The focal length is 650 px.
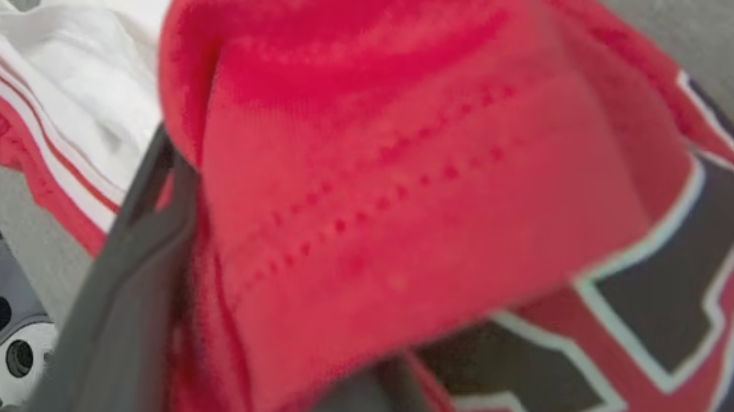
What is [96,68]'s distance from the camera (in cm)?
18.5

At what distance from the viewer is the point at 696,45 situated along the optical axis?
161 mm

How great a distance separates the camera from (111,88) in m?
0.184

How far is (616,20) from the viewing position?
6.13 inches

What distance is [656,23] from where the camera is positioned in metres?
0.162

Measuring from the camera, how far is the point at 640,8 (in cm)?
16.3

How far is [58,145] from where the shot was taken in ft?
0.640
